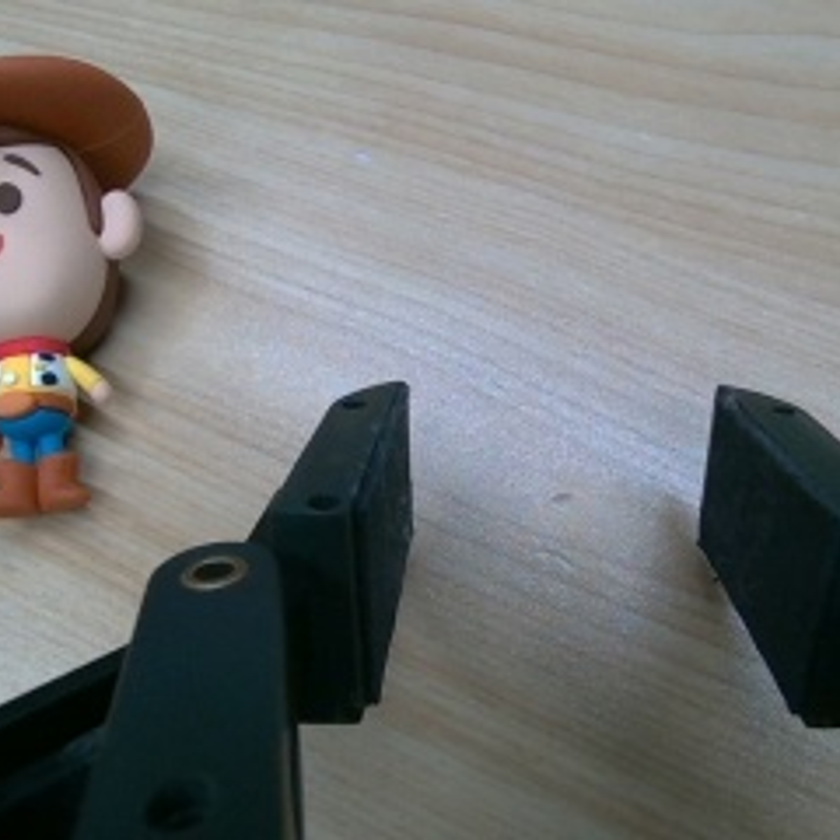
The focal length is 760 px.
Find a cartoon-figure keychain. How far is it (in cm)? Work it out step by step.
Position in the image: (26, 131)
Edges: (12, 56), (68, 510)
Size in pixels = sqrt((68 - 12)**2 + (510 - 56)**2) = 457 px
True size ~ 6.8 cm
Depth = focal length * true size / size in pixels = 760 * 6.8 / 457 = 11.3 cm
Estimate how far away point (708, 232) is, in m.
0.14
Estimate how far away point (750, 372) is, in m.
0.12
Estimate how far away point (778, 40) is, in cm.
16.0
